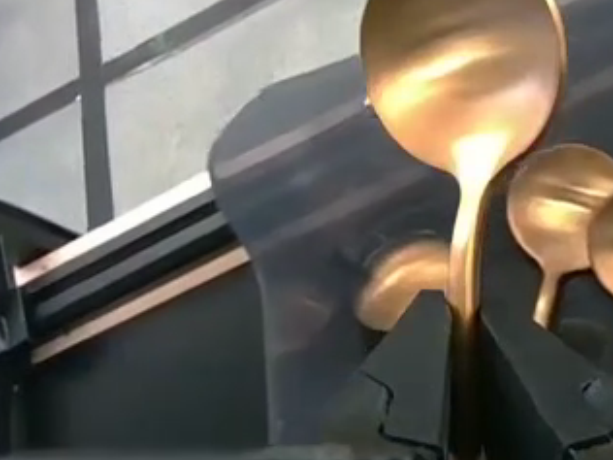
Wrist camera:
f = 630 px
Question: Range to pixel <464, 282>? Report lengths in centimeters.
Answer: approx. 9.9cm

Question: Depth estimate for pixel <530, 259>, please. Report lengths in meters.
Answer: approx. 0.194m

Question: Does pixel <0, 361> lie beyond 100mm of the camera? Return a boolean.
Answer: true

